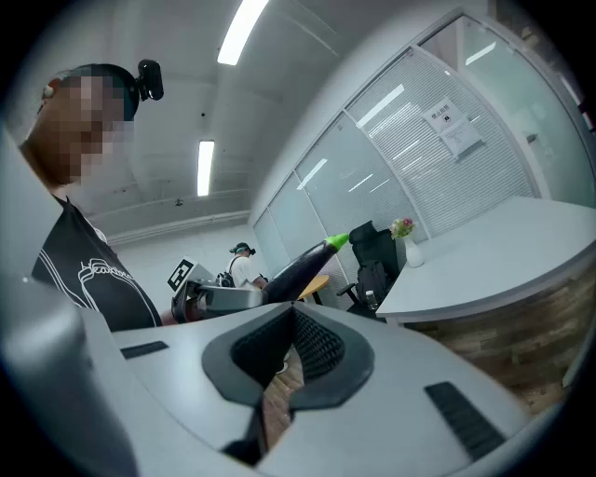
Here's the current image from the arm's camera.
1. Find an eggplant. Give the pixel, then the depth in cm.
(304,264), 17cm
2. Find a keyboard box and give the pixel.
I can't tell, because I don't see any keyboard box.
